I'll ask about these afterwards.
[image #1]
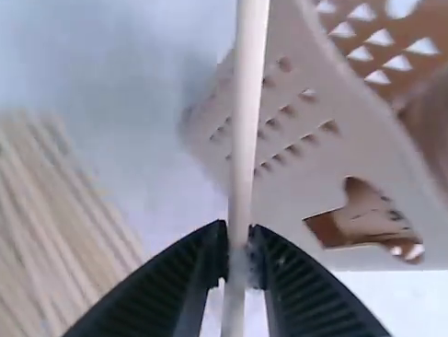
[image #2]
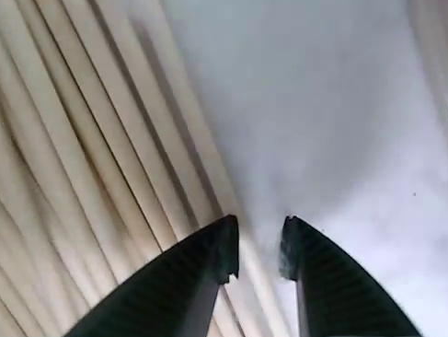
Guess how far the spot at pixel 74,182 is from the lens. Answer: 124 millimeters
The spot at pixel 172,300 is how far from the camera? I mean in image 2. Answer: 96 millimeters
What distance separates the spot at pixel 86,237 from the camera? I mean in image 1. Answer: 255 millimeters
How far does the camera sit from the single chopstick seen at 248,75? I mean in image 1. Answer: 114 millimeters
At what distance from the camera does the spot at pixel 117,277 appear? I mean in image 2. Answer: 136 millimeters
